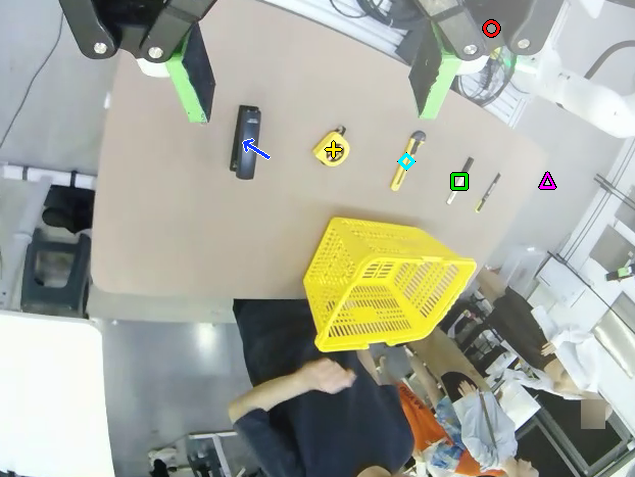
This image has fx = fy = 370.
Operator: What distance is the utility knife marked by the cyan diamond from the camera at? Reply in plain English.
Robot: Depth: 776 millimeters.
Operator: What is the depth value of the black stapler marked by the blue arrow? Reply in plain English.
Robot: Approximately 567 millimeters.
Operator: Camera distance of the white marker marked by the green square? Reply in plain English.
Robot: Its depth is about 894 millimeters.
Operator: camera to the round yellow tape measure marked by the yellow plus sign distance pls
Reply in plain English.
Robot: 672 millimeters or so.
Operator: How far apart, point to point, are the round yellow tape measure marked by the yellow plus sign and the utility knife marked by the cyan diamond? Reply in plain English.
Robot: Around 195 millimeters.
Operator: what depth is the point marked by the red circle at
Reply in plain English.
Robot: Roughly 87 millimeters.
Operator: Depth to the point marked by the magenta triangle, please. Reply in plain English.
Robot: Maybe 2707 millimeters.
